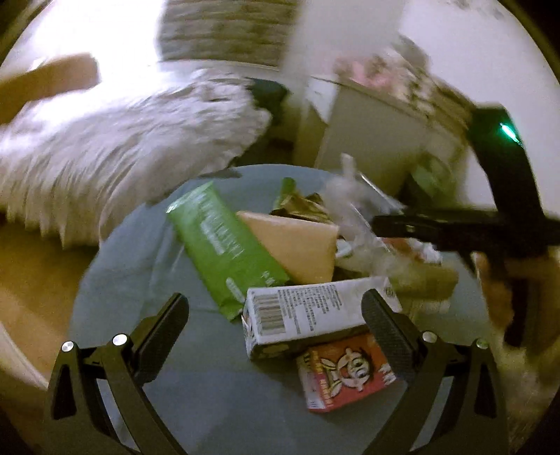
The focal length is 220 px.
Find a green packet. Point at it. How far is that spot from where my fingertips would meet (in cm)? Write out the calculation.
Where the fingertips would meet: pixel (274, 290), depth ≈ 13.1 cm
Green packet: pixel (224, 245), depth ≈ 18.7 cm
Forward = object depth − fingertip depth = 18.7 − 13.1 = 5.6 cm
Right of the fingertips ≈ -4.5 cm
Down from the fingertips ≈ -2.5 cm
Total distance = √(forward² + right² + down²) = √(5.6² + (-4.5)² + (-2.5)²) = 7.6 cm
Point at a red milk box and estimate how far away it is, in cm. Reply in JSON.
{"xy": [347, 375], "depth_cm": 11.6}
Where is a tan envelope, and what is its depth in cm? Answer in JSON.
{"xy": [294, 245], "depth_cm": 18.8}
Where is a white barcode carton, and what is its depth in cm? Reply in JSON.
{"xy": [315, 312], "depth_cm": 13.2}
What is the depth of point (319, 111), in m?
0.792
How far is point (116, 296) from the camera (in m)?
0.139
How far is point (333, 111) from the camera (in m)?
0.626
